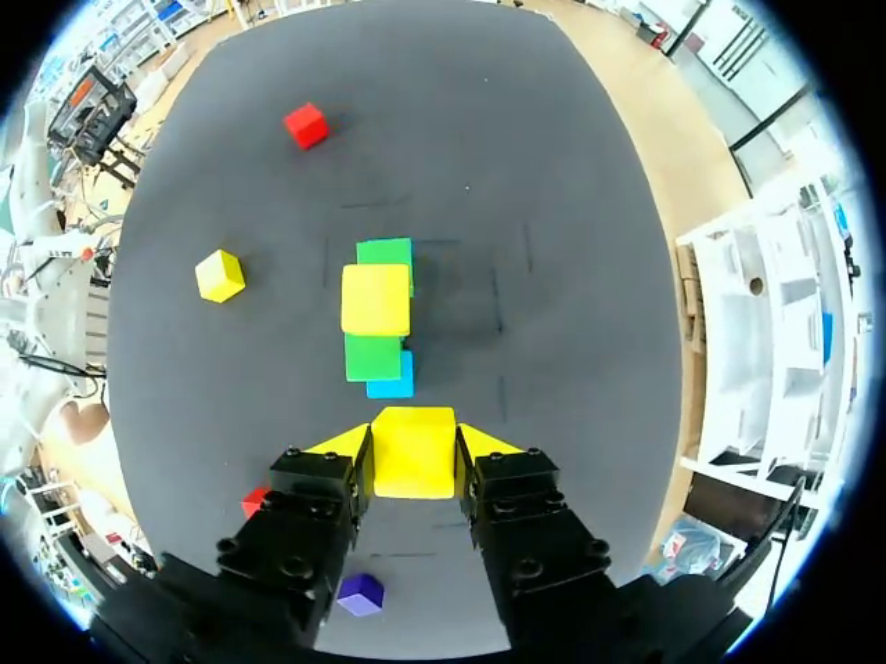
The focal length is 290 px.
How wide do my fingers need to spread to hold the yellow cube at 374,289? roughly 29 mm
What's the depth to the red cube at 306,123? roughly 202 mm
How far would I have to move to get from the green cube at 370,356 to the yellow cube at 374,289 in a straight line? roughly 44 mm
